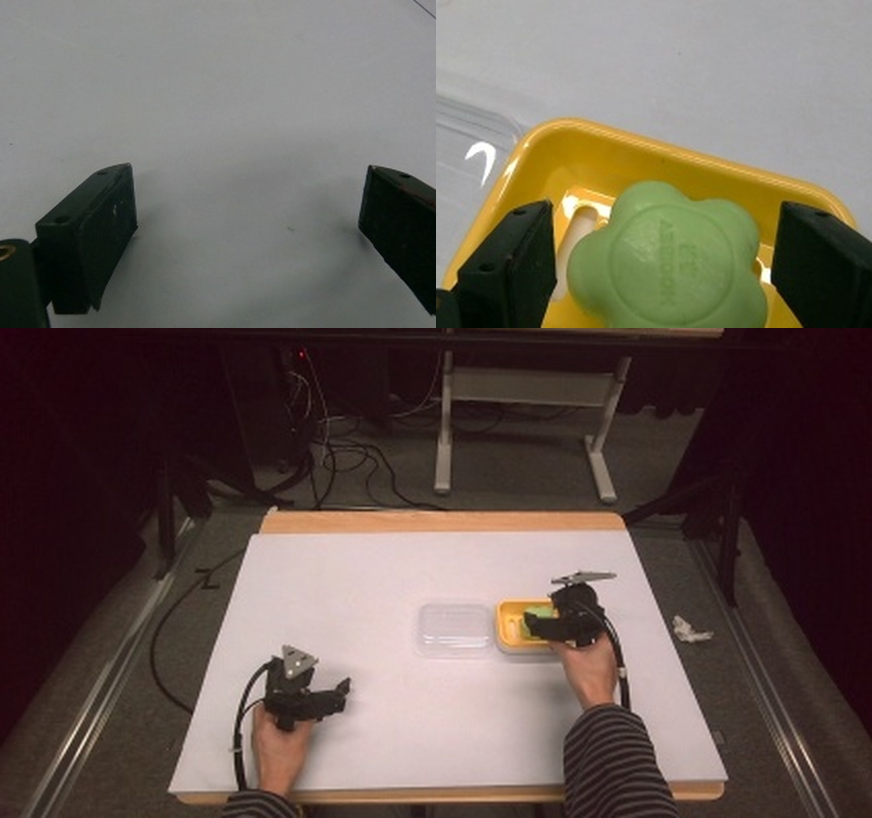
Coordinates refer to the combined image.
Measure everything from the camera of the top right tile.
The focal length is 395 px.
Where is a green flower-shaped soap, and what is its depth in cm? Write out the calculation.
Position in the image: (668, 274)
Endpoints: (577, 301), (757, 250)
Size in the image = √((757 − 577)² + (301 − 250)²) = 187 px
Physical size ≈ 5.9 cm
Distance = focal length × physical size / size in the image = 395 × 5.9 / 187 = 12.5 cm
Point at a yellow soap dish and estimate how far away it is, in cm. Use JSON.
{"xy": [522, 171], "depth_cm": 15.0}
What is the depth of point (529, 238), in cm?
8.2
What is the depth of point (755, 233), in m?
0.128
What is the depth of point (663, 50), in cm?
21.7
